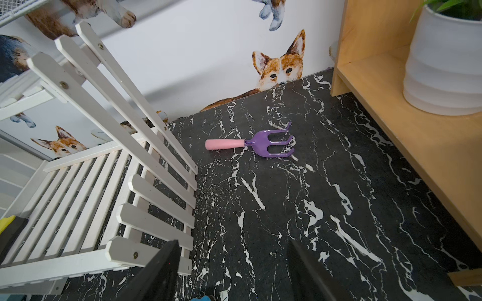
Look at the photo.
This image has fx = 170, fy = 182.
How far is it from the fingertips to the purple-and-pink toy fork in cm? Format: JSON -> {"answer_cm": 30.6}
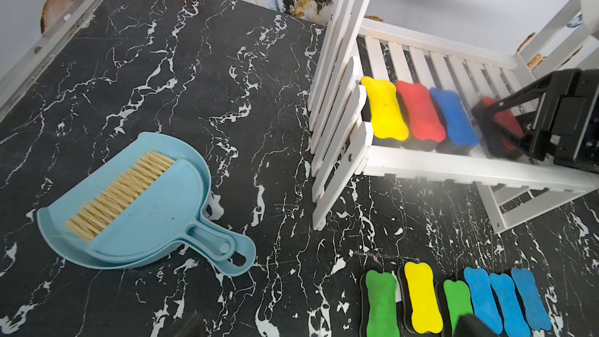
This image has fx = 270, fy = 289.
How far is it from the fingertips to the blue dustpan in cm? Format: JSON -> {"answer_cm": 24.2}
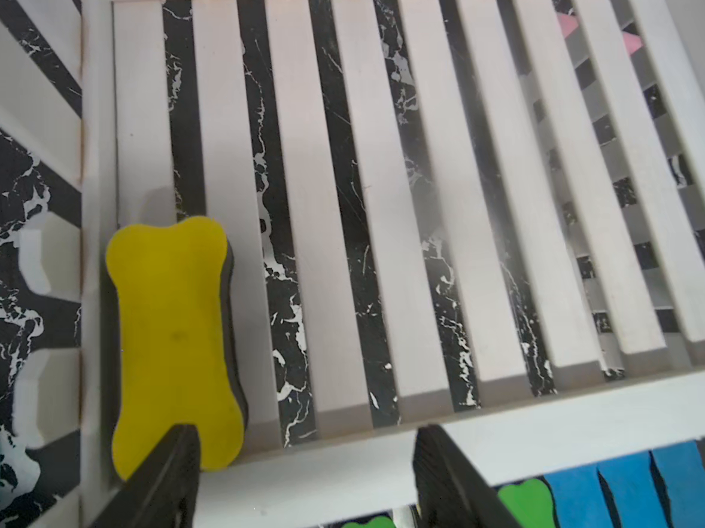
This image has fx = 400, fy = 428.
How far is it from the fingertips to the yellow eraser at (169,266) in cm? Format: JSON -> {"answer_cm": 6.5}
